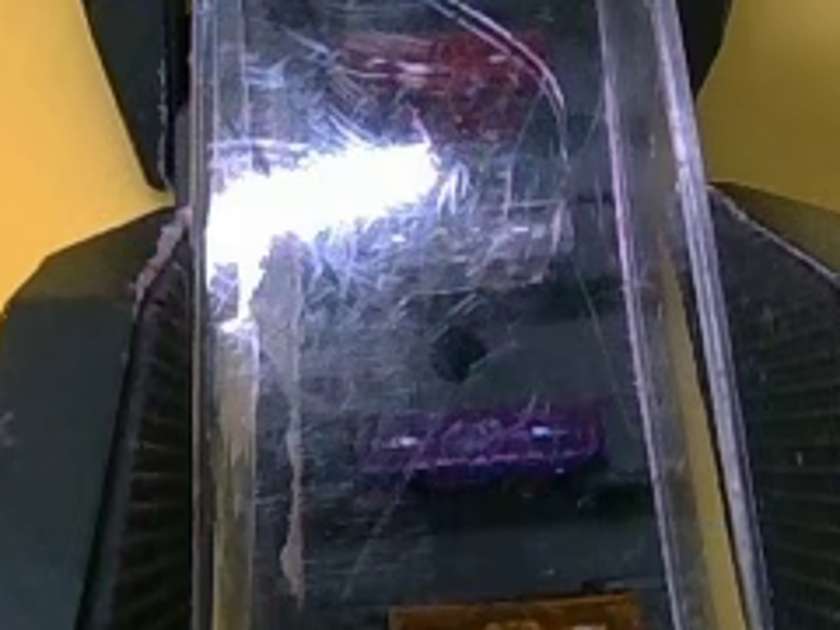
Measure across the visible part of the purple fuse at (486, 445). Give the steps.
Physical size ≈ 1.7 cm
Edges: (364, 461), (600, 431)
Apparent size = sqrt((600 - 364)^2 + (461 - 431)^2) = 238 px
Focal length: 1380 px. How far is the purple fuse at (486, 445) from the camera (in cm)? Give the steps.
Distance from the camera = focal length * physical size / apparent size = 1380 * 1.7 / 238 = 9.9 cm
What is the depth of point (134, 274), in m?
0.081
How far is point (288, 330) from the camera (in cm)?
10.0
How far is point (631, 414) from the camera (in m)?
0.097
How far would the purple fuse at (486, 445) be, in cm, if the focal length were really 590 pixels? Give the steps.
Distance from the camera = focal length * physical size / apparent size = 590 * 1.7 / 238 = 4.2 cm
